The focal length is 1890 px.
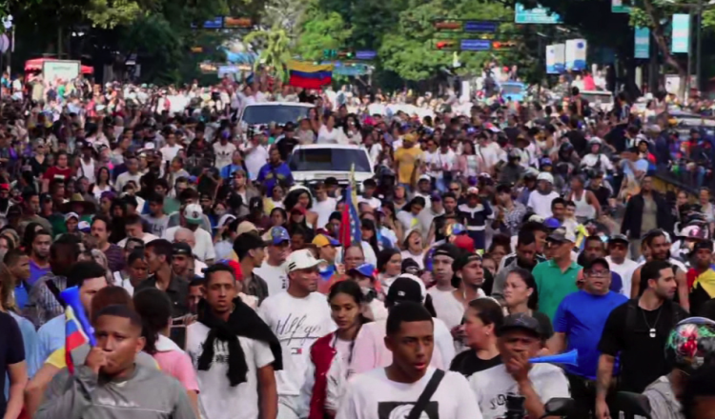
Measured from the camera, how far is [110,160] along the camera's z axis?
2964 centimetres

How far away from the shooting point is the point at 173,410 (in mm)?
6801

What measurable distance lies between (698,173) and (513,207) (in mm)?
7491

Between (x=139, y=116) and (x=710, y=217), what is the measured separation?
22144mm

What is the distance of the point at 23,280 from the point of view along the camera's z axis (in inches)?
506

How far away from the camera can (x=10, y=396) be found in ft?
27.7

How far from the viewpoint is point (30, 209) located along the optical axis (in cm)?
1961

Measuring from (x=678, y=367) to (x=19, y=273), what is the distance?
6624mm

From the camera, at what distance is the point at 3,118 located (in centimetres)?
4103

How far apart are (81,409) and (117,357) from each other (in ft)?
0.78

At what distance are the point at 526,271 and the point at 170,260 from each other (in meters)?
2.64

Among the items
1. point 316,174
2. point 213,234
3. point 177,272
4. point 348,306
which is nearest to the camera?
point 348,306

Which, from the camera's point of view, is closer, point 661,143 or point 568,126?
point 661,143

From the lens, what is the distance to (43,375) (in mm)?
8016

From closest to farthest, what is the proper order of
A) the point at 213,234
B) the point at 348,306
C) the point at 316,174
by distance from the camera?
the point at 348,306
the point at 213,234
the point at 316,174

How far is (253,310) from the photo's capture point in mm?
9625

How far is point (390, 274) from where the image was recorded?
1427 centimetres

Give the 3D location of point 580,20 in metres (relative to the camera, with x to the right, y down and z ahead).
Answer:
(7.86, -6.68, 66.75)

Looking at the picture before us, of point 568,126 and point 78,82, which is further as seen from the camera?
point 78,82

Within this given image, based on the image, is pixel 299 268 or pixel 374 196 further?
pixel 374 196

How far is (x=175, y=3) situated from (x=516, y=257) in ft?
52.9

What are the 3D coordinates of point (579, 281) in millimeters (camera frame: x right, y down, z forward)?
(1572, 510, 13406)

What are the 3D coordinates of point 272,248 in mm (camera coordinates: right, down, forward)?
(-648, 293, 14359)
